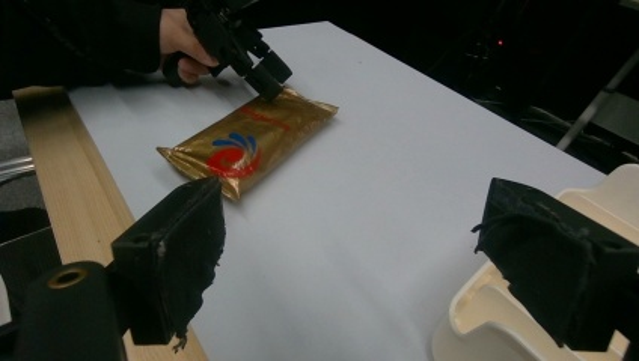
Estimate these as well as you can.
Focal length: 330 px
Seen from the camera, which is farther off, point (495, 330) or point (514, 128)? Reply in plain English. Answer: For point (495, 330) versus point (514, 128), the deeper object is point (514, 128).
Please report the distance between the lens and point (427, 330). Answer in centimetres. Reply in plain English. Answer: From where the picture was taken, point (427, 330) is about 23.5 centimeters away.
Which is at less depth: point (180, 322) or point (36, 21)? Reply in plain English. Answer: From the camera's viewpoint, the closer of point (180, 322) and point (36, 21) is point (180, 322).
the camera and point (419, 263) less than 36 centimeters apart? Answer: yes
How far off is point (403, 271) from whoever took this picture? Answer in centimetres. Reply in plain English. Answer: Looking through the camera, point (403, 271) is about 26.8 centimeters away.
